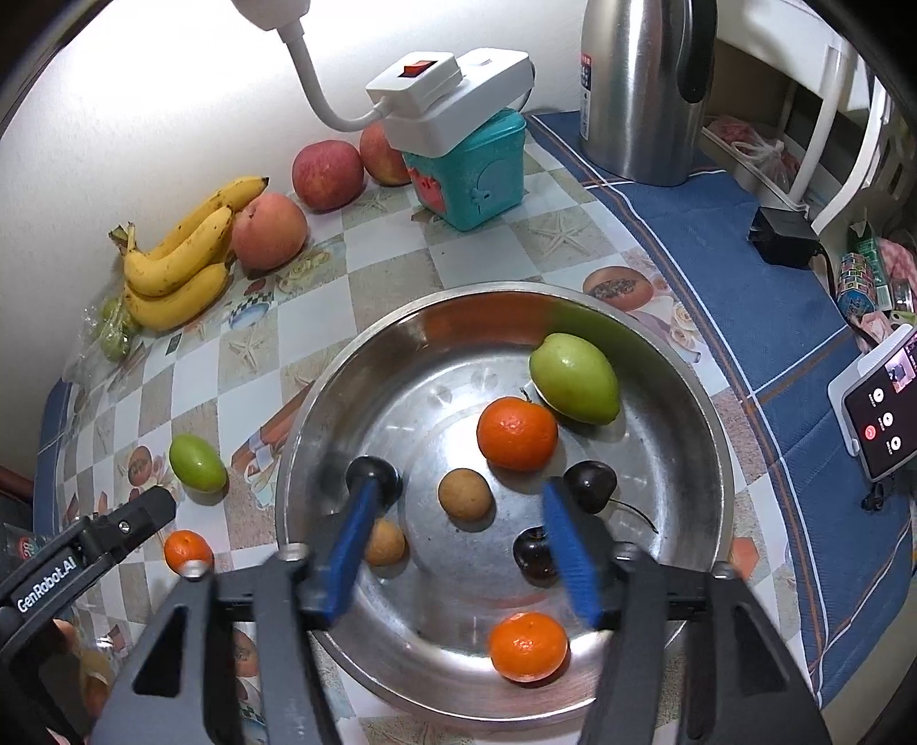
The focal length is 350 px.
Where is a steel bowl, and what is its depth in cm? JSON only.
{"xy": [406, 394], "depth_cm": 20.7}
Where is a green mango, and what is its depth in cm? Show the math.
Position in the image: (577, 381)
Edge pixels: (541, 344), (615, 418)
Span in pixels = sqrt((615 - 541)^2 + (418 - 344)^2) = 105 px
Real span ≈ 5.2 cm
Depth = focal length * real span / span in pixels = 350 * 5.2 / 105 = 17.3 cm
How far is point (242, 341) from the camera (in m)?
0.251
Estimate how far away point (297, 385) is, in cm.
22.6
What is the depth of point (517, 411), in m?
0.157
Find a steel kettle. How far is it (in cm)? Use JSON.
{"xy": [635, 133], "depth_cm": 22.0}
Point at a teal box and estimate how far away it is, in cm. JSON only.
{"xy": [475, 182], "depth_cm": 21.2}
